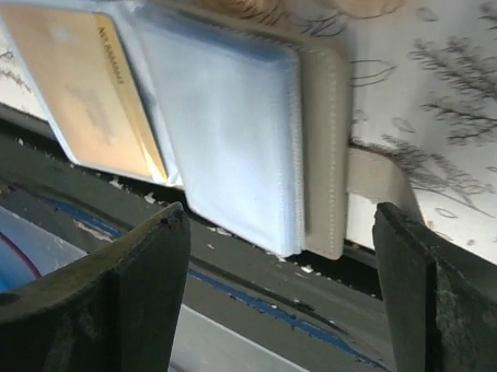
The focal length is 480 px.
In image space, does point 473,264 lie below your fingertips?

yes

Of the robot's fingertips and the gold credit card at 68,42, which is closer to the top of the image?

the gold credit card at 68,42

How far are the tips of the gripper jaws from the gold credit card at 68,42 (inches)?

4.2 inches

